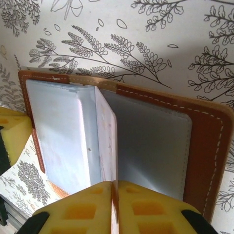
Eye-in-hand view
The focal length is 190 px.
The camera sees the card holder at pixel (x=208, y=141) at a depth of 0.093 m.
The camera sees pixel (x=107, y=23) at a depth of 0.102 m.
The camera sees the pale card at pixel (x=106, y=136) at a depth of 0.105 m.
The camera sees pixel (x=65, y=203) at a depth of 0.068 m.
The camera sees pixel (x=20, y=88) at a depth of 0.168 m.
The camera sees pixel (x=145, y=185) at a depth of 0.120 m.
